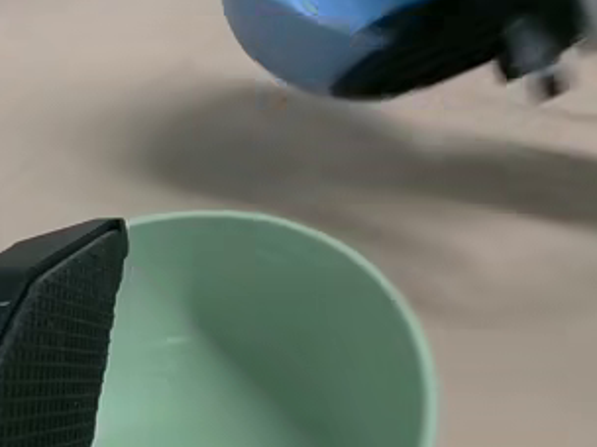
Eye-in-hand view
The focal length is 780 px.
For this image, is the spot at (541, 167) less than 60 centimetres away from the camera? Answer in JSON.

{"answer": true}

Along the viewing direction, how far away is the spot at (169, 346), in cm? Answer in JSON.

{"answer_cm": 25.8}

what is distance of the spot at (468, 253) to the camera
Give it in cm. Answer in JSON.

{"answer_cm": 33.3}

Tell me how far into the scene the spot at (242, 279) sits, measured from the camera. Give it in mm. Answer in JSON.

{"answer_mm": 249}

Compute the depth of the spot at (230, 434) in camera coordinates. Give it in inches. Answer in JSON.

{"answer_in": 9.8}

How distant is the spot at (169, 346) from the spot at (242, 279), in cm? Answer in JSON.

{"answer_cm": 3.5}

